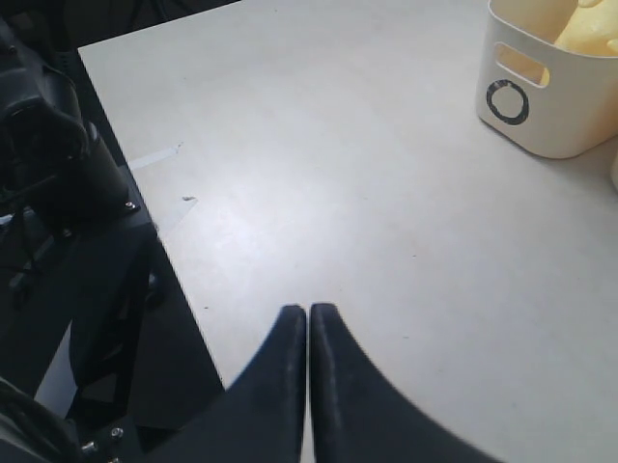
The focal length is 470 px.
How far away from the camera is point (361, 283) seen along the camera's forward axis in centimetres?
47.7

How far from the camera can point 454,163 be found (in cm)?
58.5

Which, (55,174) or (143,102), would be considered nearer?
(55,174)

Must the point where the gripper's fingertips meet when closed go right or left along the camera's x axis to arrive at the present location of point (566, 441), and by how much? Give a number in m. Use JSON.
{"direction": "right", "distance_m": 0.199}

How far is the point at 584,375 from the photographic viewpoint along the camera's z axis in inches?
15.74

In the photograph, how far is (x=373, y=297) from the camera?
1.524 ft

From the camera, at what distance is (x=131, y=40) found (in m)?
0.867

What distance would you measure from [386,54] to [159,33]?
1.377ft

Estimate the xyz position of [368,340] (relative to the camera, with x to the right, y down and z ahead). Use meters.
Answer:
(0.056, 0.118, 0.435)

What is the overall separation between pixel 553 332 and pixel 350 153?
307mm

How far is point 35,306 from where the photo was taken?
0.477 meters

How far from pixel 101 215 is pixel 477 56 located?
58.9 centimetres

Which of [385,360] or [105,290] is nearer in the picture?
[385,360]

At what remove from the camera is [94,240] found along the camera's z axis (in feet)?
1.719

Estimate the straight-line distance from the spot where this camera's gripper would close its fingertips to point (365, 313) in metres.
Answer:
0.345

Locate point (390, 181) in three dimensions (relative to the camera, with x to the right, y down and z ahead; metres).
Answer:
(0.100, -0.036, 0.571)

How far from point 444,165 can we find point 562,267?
0.178 m

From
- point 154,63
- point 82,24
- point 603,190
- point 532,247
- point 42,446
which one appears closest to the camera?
point 42,446

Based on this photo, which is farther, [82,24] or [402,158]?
[82,24]

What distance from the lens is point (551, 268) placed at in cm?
47.3

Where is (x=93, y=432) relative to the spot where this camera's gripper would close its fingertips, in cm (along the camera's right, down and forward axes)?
(-16.5, 13.9, 25.2)

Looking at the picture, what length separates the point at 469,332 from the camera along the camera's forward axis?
1.421ft

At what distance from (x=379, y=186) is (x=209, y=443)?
518 mm

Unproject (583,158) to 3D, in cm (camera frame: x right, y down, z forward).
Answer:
(33.0, -6.4, 57.3)

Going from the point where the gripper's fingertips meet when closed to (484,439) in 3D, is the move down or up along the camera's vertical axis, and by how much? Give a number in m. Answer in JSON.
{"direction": "down", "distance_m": 0.145}

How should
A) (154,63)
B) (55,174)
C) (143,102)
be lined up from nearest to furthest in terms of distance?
(55,174), (143,102), (154,63)

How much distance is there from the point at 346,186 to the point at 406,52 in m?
0.319
